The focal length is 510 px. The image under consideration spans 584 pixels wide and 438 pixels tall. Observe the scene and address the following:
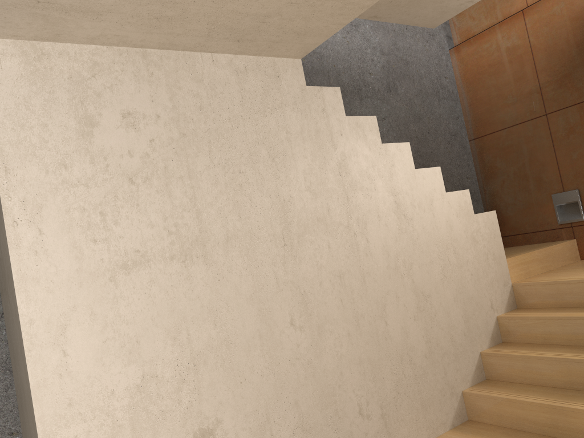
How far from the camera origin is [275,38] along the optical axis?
256 centimetres

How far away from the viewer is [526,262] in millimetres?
3782

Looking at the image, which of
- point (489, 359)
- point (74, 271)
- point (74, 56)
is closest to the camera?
point (74, 271)

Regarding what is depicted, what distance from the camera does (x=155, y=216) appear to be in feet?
7.52

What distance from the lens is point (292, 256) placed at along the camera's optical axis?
2657 millimetres

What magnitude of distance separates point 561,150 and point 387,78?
1.57 m

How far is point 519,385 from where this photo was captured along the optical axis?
309cm

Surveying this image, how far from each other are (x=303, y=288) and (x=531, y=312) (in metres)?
1.73

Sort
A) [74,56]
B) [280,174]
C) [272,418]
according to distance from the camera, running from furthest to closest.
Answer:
[280,174], [272,418], [74,56]

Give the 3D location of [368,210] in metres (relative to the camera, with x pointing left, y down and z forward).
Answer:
(-0.45, -0.05, 3.00)

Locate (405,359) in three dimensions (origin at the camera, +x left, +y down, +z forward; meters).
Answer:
(-0.67, 0.82, 2.97)

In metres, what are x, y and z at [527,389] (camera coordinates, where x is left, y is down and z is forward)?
(-1.39, 1.01, 3.00)

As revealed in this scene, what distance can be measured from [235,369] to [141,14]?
5.30 ft

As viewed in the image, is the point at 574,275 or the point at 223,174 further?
the point at 574,275

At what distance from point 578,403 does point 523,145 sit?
252 cm

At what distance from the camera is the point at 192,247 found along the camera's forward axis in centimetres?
236

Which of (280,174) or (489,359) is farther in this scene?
(489,359)

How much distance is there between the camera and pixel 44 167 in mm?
2069

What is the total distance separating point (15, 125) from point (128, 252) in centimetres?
68

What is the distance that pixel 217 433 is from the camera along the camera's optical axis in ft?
7.50

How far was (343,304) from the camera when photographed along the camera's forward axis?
2788 mm

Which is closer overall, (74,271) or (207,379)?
(74,271)

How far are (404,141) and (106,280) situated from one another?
3.06 meters
